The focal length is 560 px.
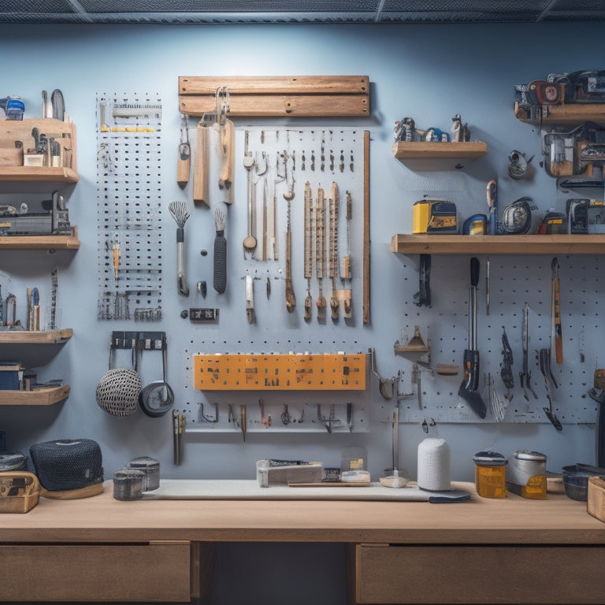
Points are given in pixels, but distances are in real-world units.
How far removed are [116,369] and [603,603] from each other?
221cm

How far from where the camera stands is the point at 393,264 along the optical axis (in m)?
2.71

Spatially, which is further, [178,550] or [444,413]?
[444,413]

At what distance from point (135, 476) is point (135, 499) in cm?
9

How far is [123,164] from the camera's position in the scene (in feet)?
8.87

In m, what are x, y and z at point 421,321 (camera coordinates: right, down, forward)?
(0.58, 0.09, 2.71)

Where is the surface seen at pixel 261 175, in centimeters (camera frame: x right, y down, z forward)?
(-20, -62, 271)

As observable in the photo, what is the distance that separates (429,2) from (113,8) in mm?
1443

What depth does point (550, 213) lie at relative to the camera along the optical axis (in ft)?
8.47

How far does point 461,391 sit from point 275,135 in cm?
153

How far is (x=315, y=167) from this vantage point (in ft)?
8.91

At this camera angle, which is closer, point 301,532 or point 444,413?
point 301,532

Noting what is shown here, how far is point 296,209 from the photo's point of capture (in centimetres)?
272

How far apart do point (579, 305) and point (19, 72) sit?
2.94m

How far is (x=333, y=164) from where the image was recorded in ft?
8.89

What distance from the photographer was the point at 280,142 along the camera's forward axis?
271 centimetres

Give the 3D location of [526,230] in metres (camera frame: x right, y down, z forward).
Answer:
(1.00, -0.32, 2.49)

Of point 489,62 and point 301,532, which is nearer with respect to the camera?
point 301,532

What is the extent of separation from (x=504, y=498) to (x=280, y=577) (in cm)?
112

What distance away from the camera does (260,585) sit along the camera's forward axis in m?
2.68

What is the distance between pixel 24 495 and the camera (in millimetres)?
2203
